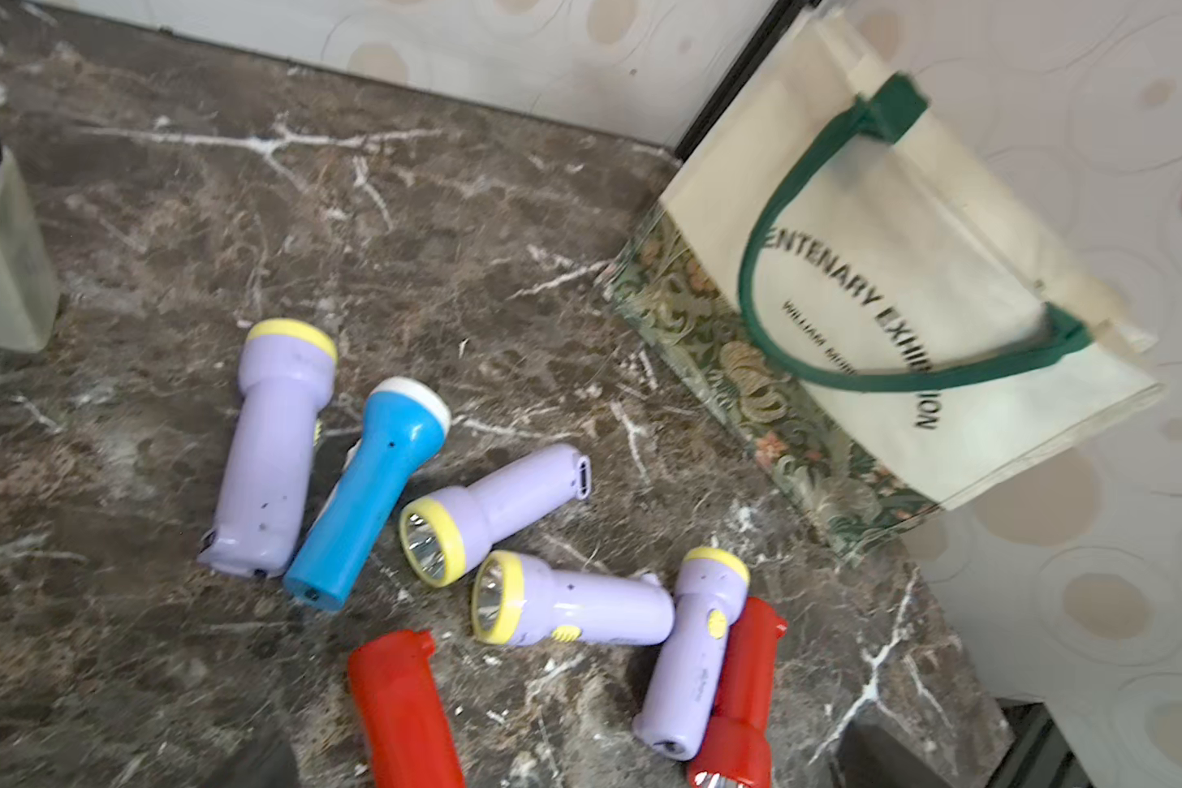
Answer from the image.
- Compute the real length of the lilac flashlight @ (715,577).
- 4.8 in
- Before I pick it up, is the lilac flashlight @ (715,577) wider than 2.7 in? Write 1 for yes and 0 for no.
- 0
